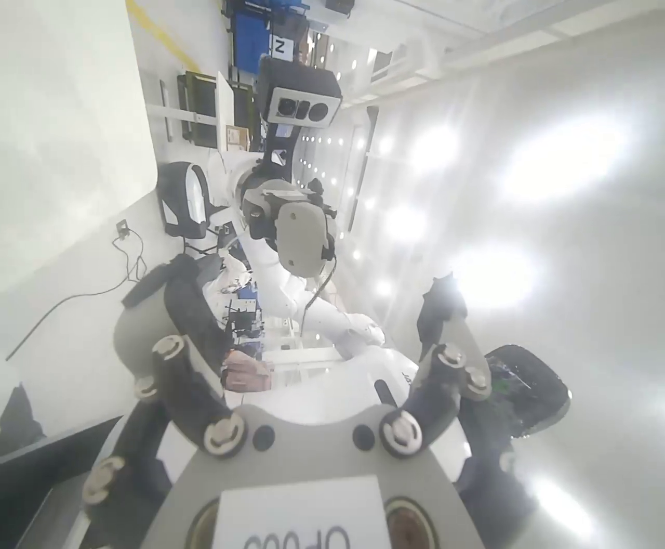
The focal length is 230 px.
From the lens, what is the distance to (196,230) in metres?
2.043

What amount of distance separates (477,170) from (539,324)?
158.2 centimetres

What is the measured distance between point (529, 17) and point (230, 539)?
2.952 meters

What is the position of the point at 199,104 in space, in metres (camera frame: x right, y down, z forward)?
(-1.282, -1.788, 2.461)

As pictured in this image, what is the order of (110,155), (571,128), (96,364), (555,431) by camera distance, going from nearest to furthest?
(110,155), (96,364), (571,128), (555,431)

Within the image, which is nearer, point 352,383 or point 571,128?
point 352,383

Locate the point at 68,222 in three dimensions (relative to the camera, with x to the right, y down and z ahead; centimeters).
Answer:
(-31.2, -6.2, 28.7)

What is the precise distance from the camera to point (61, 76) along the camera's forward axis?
0.271 meters

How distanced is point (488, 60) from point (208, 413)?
3.442 meters

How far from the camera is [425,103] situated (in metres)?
3.260

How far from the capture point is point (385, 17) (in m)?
2.295

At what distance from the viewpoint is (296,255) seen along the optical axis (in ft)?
0.608

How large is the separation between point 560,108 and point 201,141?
3.376 meters

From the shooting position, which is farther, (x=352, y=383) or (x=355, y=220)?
(x=355, y=220)

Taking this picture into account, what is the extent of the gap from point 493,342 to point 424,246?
1444mm

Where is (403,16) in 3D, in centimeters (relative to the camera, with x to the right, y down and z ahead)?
(79.7, -244.2, 220.8)

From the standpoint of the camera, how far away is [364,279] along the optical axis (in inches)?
202.70

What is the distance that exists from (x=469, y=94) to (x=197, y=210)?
3.095m

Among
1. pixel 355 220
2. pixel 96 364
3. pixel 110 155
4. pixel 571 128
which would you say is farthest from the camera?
pixel 355 220

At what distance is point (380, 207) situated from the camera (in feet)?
14.749

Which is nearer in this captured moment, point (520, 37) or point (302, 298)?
point (302, 298)

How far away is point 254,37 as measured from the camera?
4007 millimetres

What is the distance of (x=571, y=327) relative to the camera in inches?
68.07
